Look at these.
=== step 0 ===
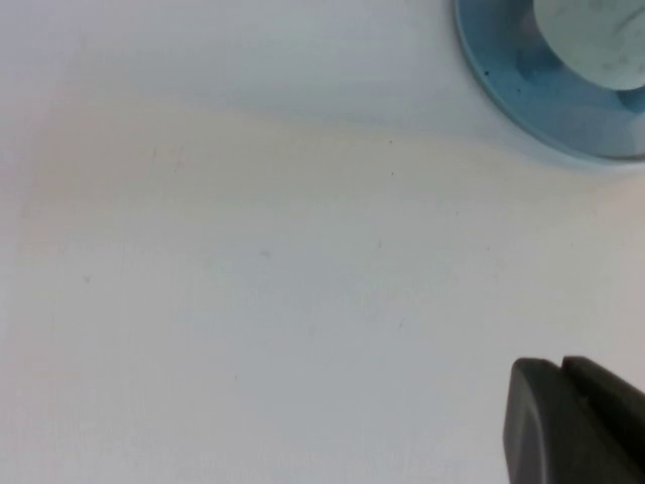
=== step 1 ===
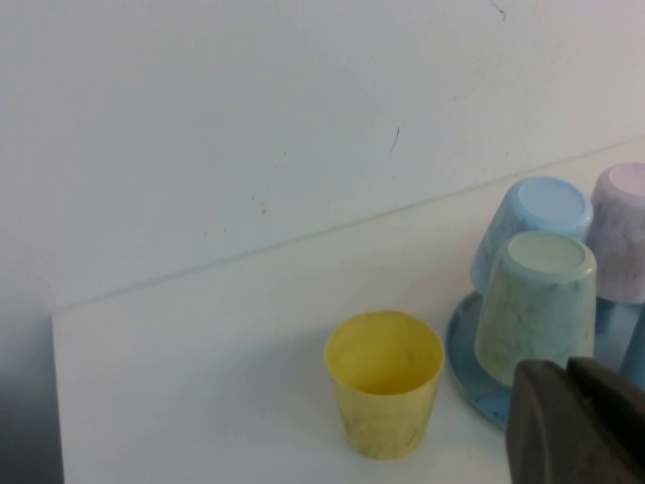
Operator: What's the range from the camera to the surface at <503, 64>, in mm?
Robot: 628 mm
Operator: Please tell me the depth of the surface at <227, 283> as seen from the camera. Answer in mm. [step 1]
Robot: 610 mm
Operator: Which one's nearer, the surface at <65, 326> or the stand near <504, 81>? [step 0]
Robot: The surface at <65, 326>
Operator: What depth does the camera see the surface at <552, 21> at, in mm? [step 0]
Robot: 306 mm
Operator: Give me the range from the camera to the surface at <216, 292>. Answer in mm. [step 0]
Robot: 294 mm
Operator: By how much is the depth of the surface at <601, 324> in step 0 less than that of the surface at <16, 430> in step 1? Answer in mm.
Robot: 296 mm
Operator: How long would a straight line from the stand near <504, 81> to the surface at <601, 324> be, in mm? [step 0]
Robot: 157 mm
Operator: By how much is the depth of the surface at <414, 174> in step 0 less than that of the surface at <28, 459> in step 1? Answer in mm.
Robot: 325 mm
